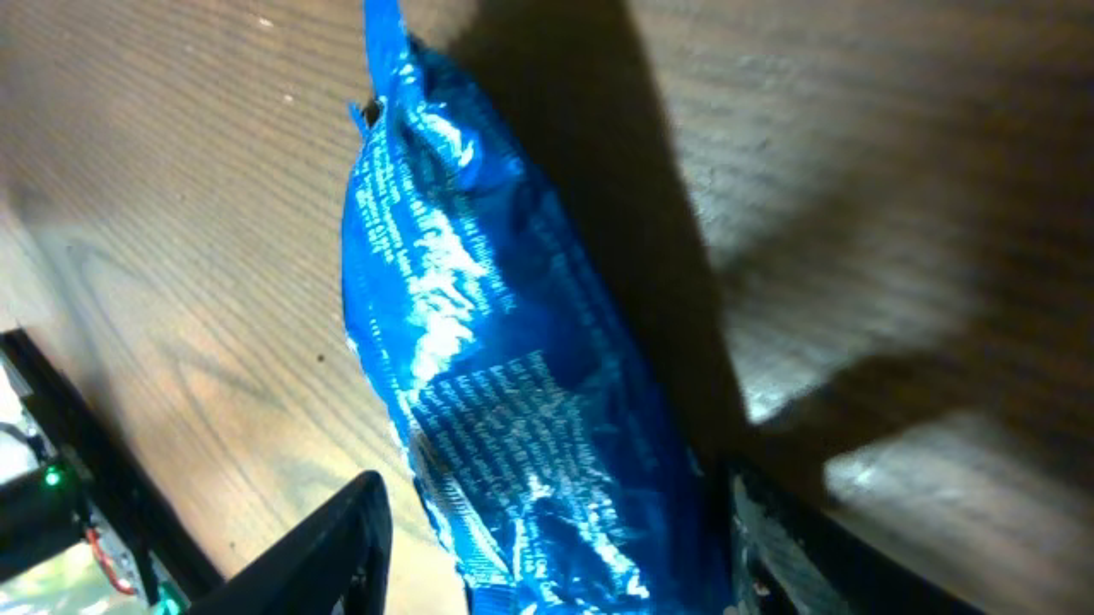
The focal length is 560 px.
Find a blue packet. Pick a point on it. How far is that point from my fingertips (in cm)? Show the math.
Where the fingertips would meet: pixel (540, 508), depth ≈ 9.5 cm
Blue packet: pixel (549, 458), depth ≈ 7.9 cm
Forward = object depth − fingertip depth = 7.9 − 9.5 = -1.6 cm
Right of the fingertips ≈ 0.1 cm
Down from the fingertips ≈ -1.3 cm
Straight-line distance = √(forward² + right² + down²) = √((-1.6)² + 0.1² + (-1.3)²) = 2.1 cm
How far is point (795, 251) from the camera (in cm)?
7.5
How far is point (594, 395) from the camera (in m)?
0.078
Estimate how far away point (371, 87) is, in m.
0.115
